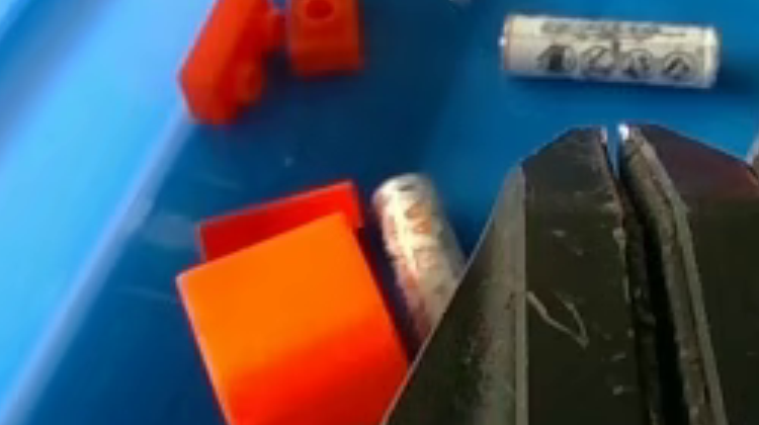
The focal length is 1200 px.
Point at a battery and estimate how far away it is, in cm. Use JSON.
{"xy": [605, 50], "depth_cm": 24.8}
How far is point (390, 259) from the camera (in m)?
0.223
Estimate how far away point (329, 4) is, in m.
0.257
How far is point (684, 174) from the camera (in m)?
0.080
